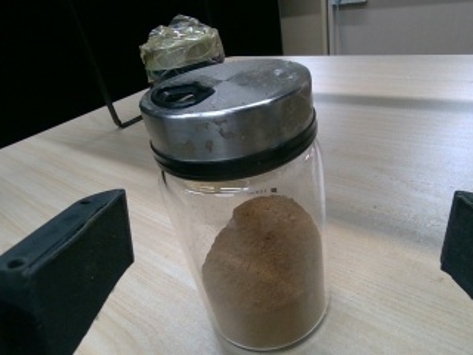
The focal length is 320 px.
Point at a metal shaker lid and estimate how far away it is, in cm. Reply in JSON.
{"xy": [228, 114], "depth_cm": 8.1}
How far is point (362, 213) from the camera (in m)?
0.20
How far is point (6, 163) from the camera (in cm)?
36.9
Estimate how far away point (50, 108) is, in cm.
93.3
